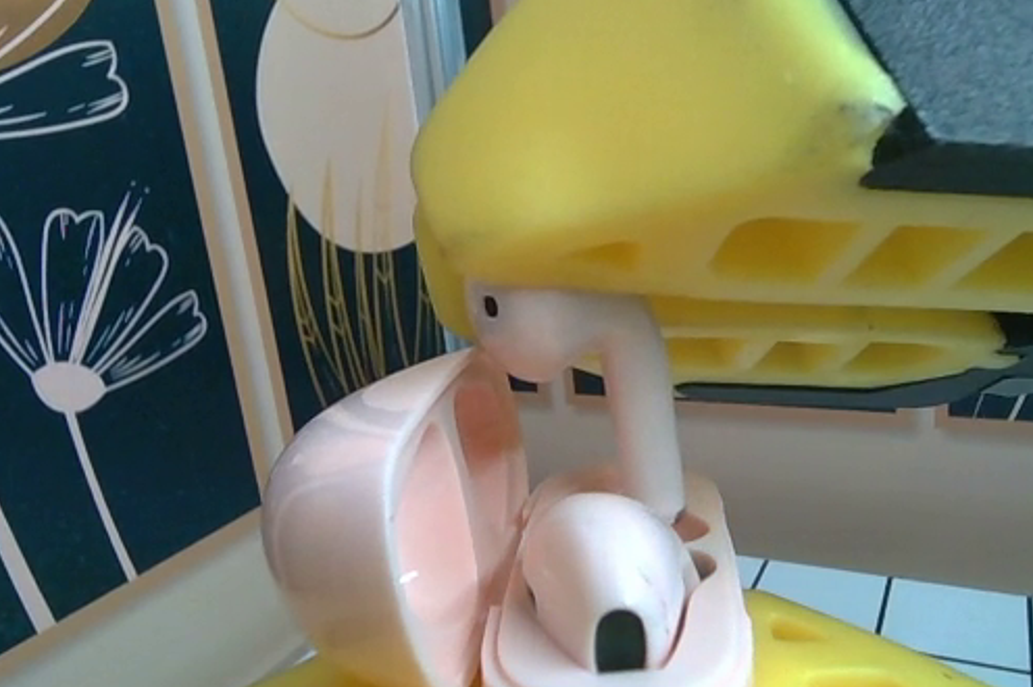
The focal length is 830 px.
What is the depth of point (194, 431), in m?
0.572
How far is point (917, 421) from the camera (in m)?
0.693
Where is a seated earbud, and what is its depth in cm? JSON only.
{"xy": [611, 575], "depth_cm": 6.1}
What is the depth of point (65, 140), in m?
0.488
